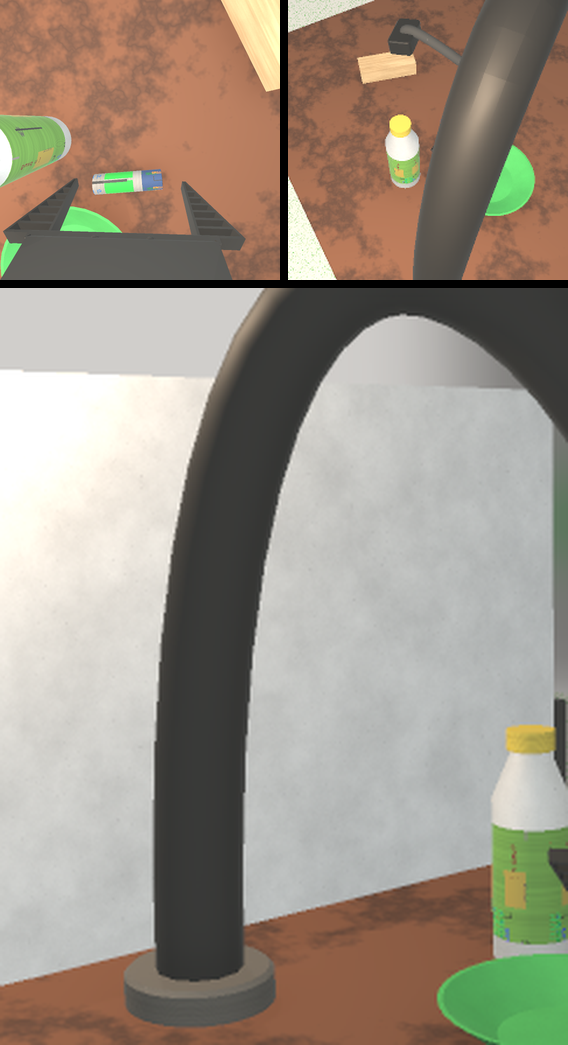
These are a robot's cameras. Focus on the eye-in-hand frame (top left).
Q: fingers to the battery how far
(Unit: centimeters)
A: I'd put it at 0.9 cm.
